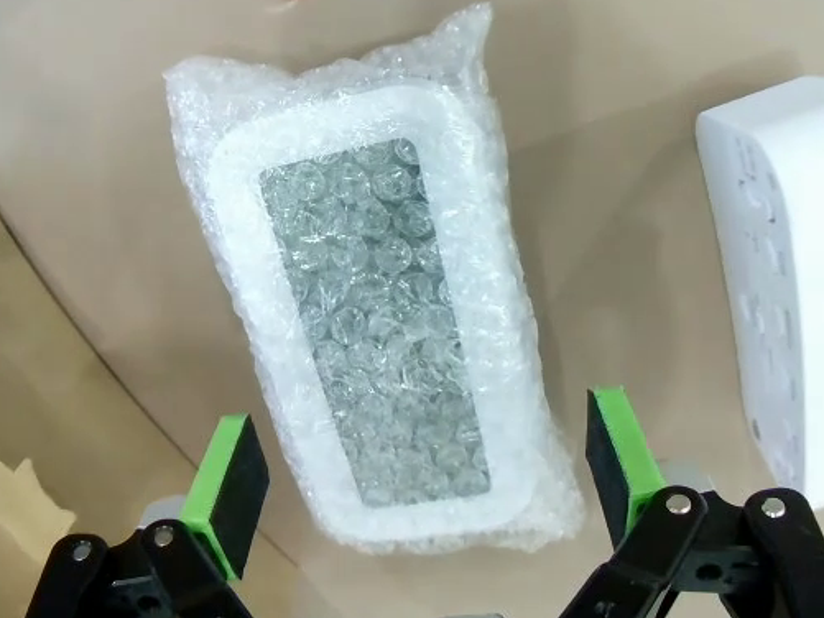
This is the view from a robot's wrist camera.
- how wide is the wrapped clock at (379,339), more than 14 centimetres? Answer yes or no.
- No
